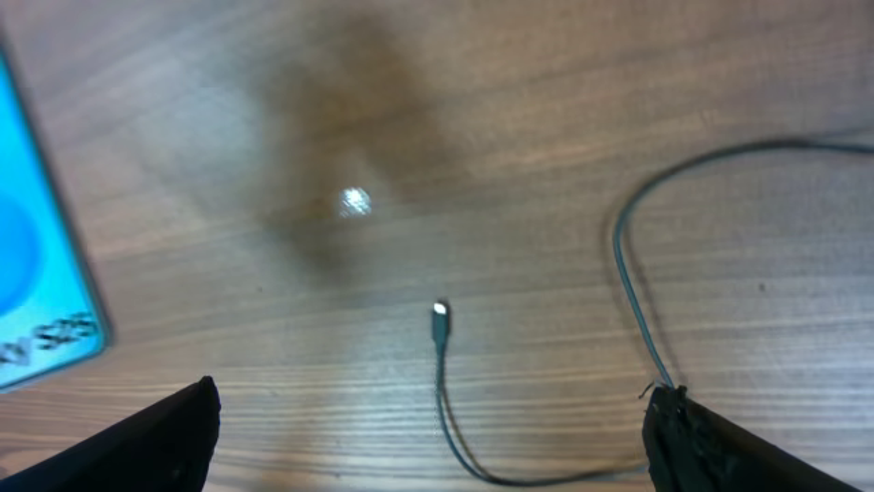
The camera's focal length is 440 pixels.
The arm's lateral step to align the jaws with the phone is 136 mm to the left.
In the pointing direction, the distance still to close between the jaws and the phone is 59 mm.
